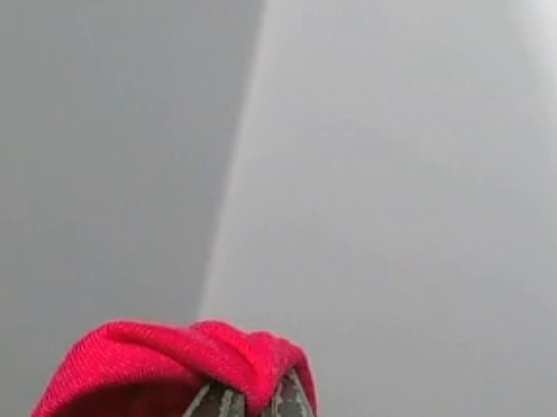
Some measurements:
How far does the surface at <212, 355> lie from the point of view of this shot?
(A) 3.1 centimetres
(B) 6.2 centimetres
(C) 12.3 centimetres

C

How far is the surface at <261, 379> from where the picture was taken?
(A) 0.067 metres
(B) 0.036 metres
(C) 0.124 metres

C

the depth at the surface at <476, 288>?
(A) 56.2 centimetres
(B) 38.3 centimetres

A

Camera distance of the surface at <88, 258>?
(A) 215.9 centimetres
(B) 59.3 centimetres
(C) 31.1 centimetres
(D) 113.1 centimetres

B

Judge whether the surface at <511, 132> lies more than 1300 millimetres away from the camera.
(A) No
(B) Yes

A

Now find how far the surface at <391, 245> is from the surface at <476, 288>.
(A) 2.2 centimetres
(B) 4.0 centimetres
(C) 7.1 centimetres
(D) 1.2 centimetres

C

